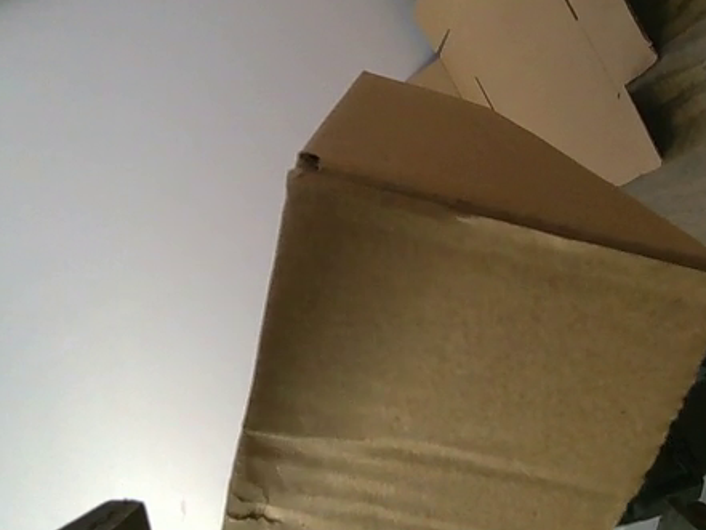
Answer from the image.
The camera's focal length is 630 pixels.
the surface at (143, 444) camera depth - 0.78 meters
the surface at (565, 279) / the surface at (143, 444) distance - 0.80 meters
distance from the surface at (489, 28) to the surface at (55, 15) - 0.54 meters
which nearer the surface at (511, 463) vs the surface at (55, 15) - The surface at (511, 463)
the surface at (511, 463) to the surface at (255, 64) straight line - 0.79 meters
